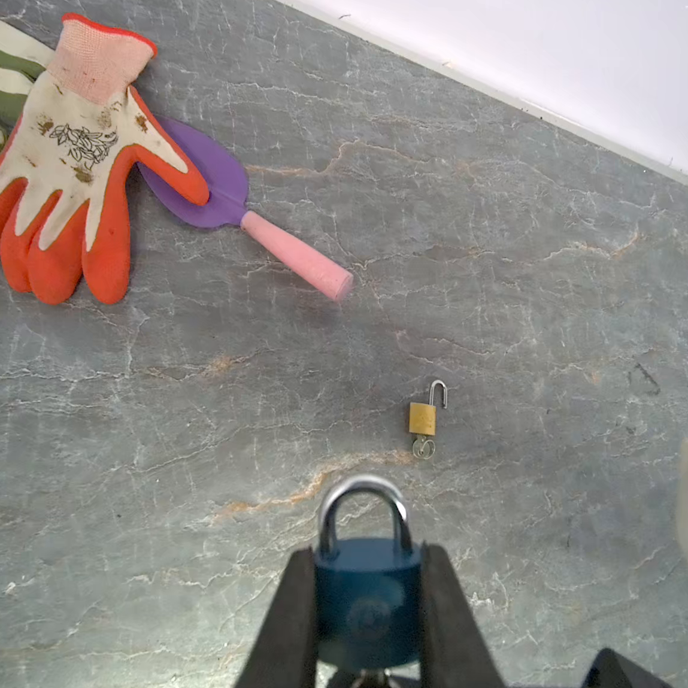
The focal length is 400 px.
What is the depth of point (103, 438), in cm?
27.7
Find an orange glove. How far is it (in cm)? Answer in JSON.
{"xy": [49, 205], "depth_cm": 28.1}
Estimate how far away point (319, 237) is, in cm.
36.7
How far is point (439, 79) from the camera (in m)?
0.466
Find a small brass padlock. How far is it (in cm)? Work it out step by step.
Location: (421, 417)
Opposite edges: (414, 455), (435, 380)
Size in the image = sqrt((435 - 414)^2 + (455 - 380)^2) = 78 px
Real size ≈ 6.6 cm
Distance from the camera = focal length * real size / size in the image = 400 * 6.6 / 78 = 33.8 cm
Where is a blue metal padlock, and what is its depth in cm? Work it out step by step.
Location: (365, 569)
Opposite edges: (315, 574), (419, 571)
Size in the image = sqrt((419 - 315)^2 + (574 - 571)^2) = 104 px
Real size ≈ 2.1 cm
Distance from the camera = focal length * real size / size in the image = 400 * 2.1 / 104 = 8.1 cm
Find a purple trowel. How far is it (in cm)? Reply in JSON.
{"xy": [226, 209], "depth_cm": 33.9}
